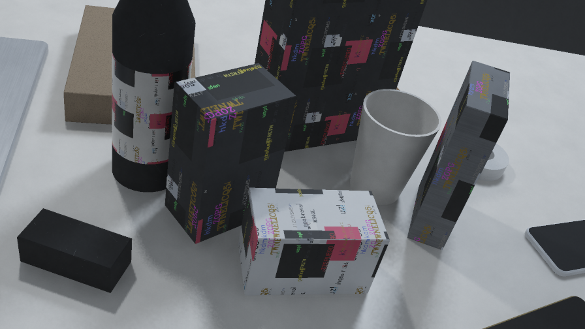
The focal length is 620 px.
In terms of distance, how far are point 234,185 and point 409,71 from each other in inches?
18.93

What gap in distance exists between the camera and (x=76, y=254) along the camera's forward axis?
53.9cm

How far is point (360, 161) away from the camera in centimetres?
69.4

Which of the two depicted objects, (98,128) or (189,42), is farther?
(98,128)

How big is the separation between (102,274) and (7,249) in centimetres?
10.4

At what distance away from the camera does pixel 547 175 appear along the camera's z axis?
2.719 feet

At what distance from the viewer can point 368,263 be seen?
0.58m

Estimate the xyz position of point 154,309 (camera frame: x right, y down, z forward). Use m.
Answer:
(-0.124, 0.130, 0.551)

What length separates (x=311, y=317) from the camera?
576 millimetres

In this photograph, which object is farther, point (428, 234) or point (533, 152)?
point (533, 152)

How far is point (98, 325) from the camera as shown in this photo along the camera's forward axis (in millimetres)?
528

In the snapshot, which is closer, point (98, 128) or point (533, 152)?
point (98, 128)

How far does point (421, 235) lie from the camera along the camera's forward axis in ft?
2.21

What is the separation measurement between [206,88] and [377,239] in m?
0.21

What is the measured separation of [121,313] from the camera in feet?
1.78

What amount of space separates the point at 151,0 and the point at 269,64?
18.8 cm

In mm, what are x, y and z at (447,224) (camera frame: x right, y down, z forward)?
(165, 64, 655)
